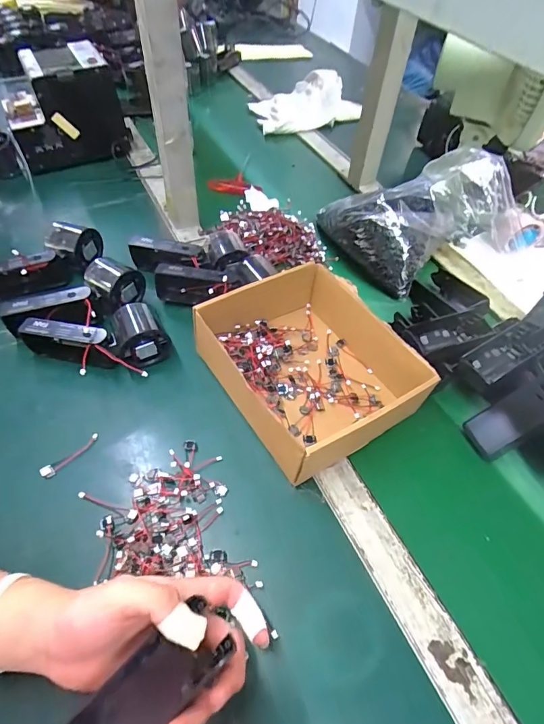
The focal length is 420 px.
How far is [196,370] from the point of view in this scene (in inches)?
19.65

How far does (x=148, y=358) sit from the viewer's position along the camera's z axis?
1.616 ft

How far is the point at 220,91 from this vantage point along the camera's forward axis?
982mm

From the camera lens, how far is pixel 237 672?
0.891ft

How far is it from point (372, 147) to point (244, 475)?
564 millimetres

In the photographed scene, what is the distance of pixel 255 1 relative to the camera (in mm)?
1123

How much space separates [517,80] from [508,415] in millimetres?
446

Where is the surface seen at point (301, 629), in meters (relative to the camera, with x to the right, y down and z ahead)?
(0.024, 0.222, 0.350)

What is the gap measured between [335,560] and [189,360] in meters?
0.27

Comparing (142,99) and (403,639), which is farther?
(142,99)

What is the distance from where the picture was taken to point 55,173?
73.3 centimetres

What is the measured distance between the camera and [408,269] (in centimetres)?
58.0

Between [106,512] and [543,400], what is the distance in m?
0.44

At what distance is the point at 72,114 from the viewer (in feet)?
2.09

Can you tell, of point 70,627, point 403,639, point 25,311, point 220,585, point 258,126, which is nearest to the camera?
point 70,627

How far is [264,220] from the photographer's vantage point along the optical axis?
0.64 m

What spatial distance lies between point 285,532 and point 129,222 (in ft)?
1.76

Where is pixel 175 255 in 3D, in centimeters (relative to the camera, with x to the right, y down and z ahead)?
(-12.9, -14.1, 56.0)

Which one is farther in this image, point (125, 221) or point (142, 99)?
point (142, 99)

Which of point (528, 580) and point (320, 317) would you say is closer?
point (528, 580)

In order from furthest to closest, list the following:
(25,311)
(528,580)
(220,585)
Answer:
(25,311) > (528,580) > (220,585)

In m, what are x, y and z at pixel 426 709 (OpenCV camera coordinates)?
(0.116, 0.261, 0.317)

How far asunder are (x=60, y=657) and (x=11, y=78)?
1.05m
